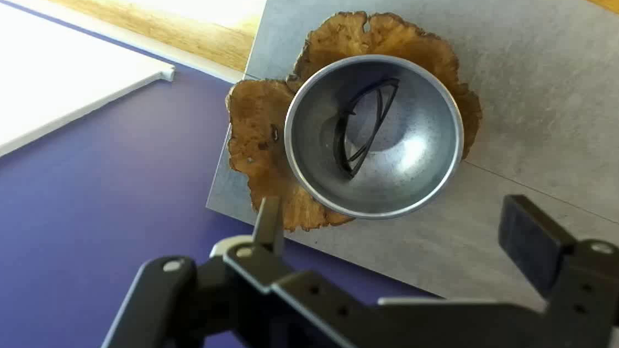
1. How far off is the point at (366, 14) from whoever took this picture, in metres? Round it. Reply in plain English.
It's about 0.43 meters away.
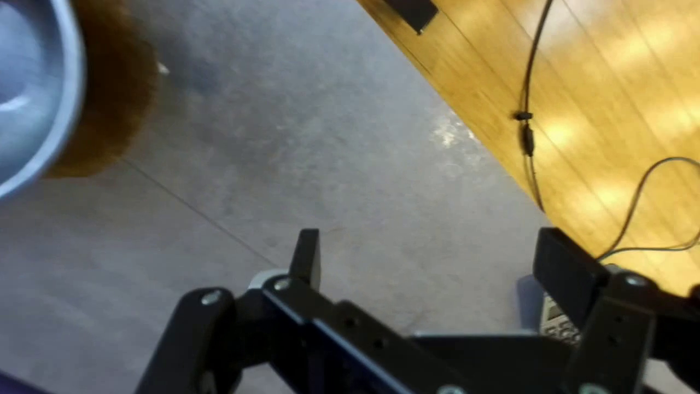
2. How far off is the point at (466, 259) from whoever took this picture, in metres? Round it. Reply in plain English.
It's about 0.43 meters away.
